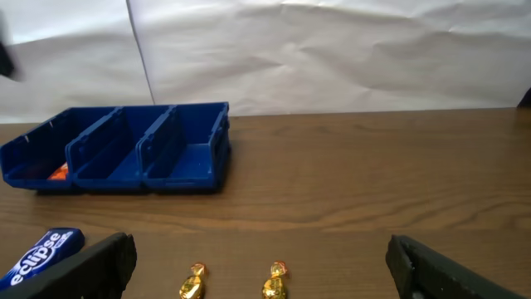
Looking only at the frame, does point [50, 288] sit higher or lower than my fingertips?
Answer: Lower.
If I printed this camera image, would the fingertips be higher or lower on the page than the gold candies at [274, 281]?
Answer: Higher.
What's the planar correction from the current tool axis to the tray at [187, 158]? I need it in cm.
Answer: 14.0 cm to the left, then 15.9 cm down.
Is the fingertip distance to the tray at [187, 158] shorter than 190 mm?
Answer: No.
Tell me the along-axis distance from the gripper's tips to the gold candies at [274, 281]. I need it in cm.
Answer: ~9.3 cm.
